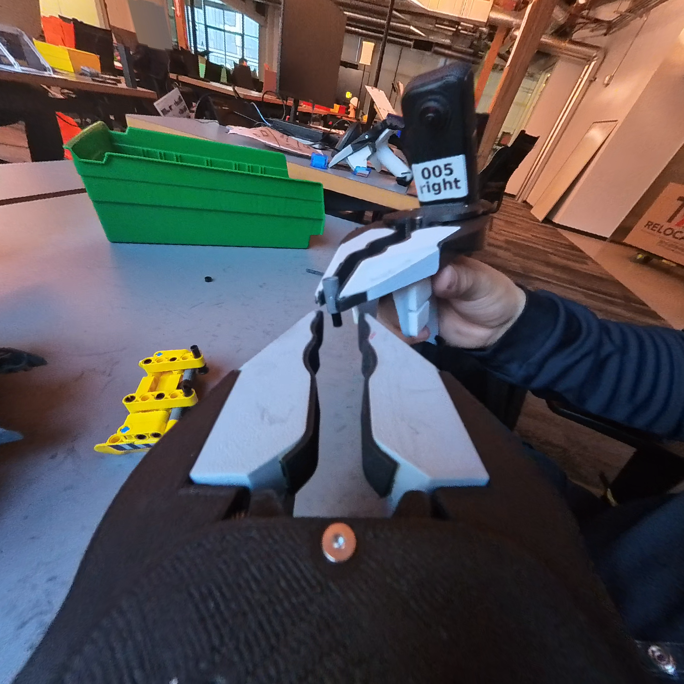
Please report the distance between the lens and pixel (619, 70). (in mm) 4169 mm
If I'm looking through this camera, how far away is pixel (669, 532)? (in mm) 189 mm
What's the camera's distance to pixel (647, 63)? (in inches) 145.4 in
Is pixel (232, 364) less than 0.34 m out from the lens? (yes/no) yes
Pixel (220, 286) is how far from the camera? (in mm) 337 mm
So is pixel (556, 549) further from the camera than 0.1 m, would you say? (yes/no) no
